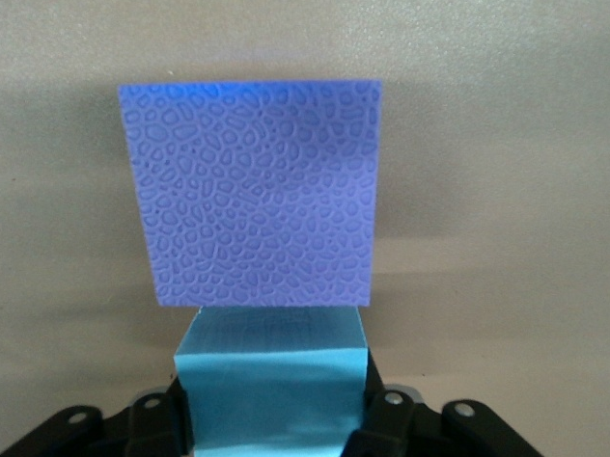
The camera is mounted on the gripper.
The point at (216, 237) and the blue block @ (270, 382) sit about 5 cm from each other.
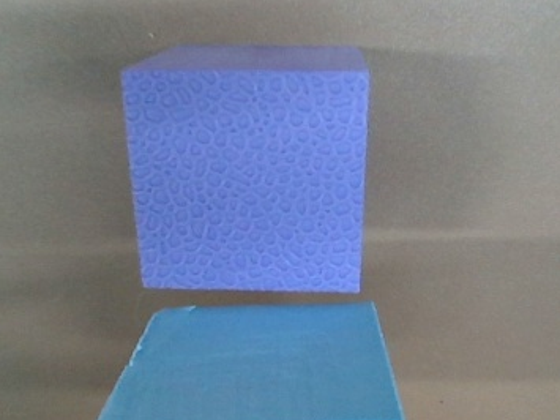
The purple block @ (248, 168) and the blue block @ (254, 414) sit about 7 cm from each other.
